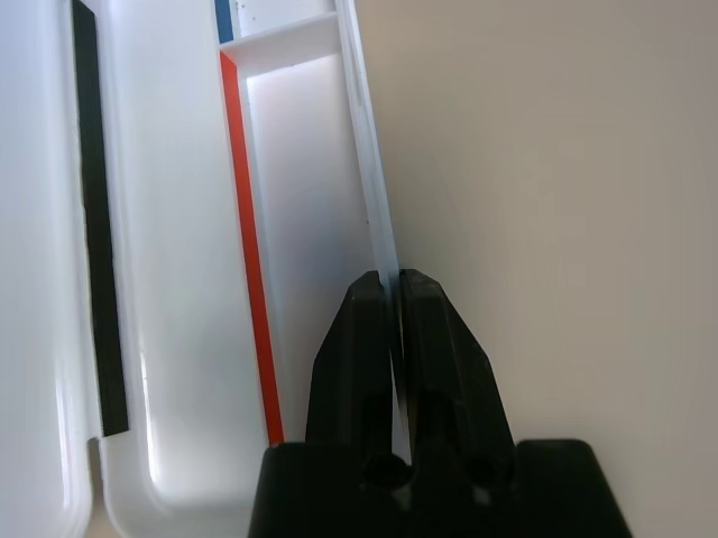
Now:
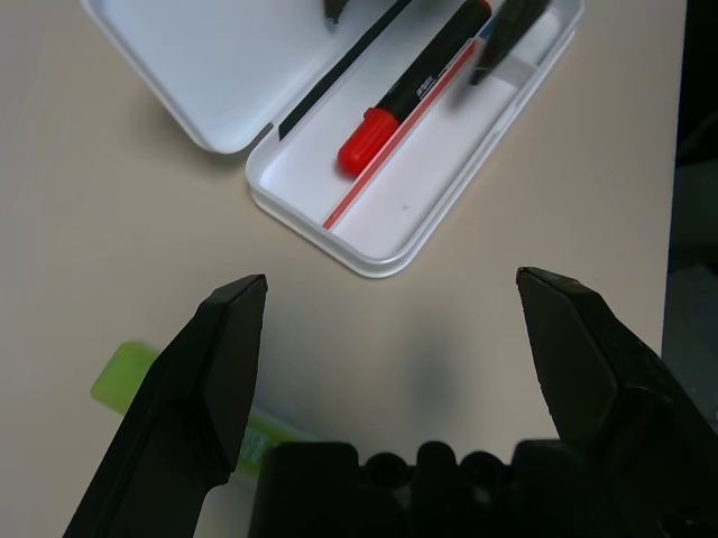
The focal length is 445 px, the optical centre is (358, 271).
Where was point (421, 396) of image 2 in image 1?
out of view
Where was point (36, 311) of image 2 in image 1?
out of view
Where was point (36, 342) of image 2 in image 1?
out of view
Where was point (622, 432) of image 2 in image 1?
on the gripper
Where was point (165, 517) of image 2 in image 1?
on the gripper
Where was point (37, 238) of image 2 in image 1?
out of view
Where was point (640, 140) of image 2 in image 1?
out of view
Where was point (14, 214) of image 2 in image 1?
out of view
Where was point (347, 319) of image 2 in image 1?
out of view
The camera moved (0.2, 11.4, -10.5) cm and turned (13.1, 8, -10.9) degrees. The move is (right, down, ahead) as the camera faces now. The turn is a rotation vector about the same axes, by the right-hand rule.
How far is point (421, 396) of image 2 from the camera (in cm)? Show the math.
Match in image 1: out of view, so can't triangulate
Depth by eye: about 17.6 cm
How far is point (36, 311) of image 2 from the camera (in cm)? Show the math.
Match in image 1: out of view, so can't triangulate
Depth by eye: about 18.1 cm
